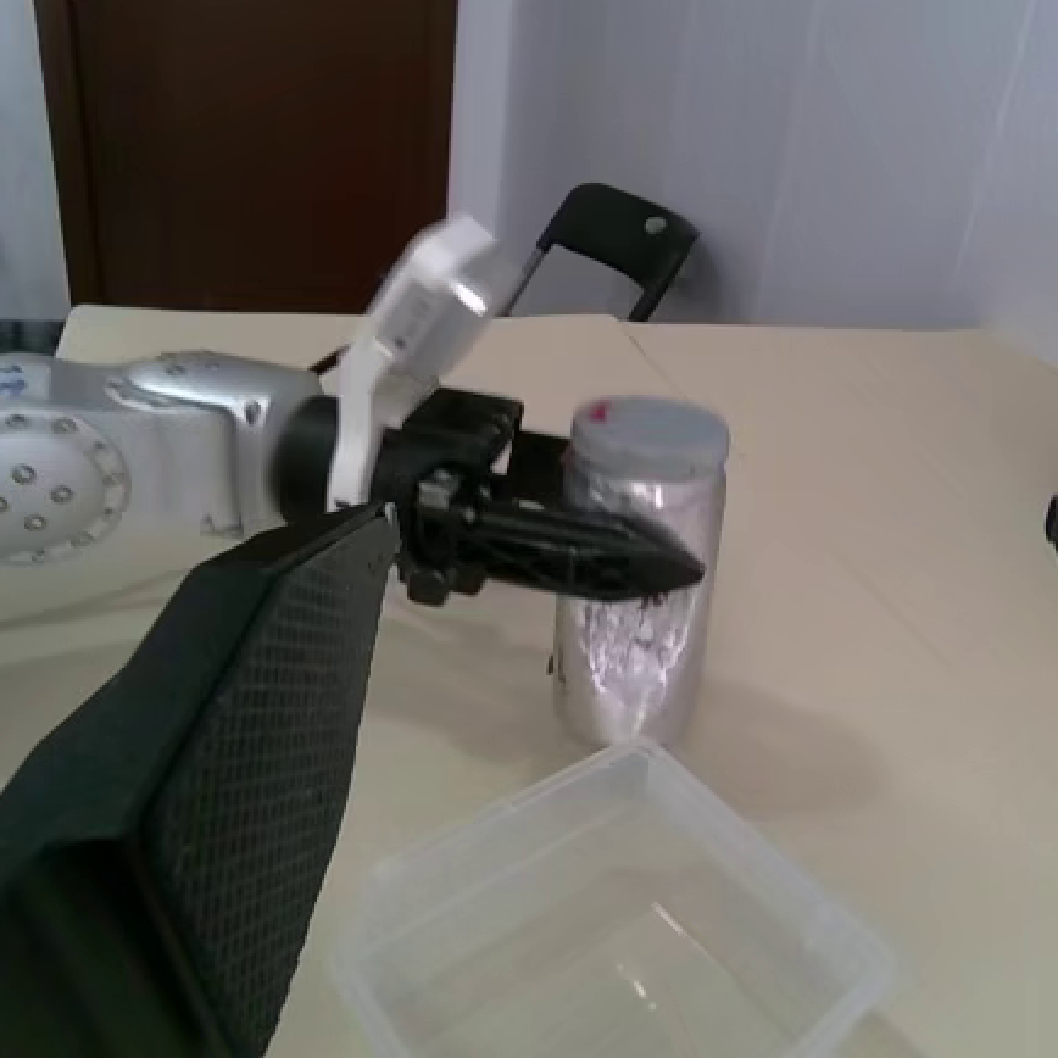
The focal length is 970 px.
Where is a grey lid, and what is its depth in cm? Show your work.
Position in the image: (649, 437)
Opposite edges: (571, 431), (729, 445)
Span in the image = √((729 - 571)² + (445 - 431)²) = 159 px
Real span ≈ 5.2 cm
Distance from the camera = focal length × real span / span in the image = 970 × 5.2 / 159 = 31.7 cm
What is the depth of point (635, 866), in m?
0.293
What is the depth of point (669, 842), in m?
0.303
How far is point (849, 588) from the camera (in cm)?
45.9
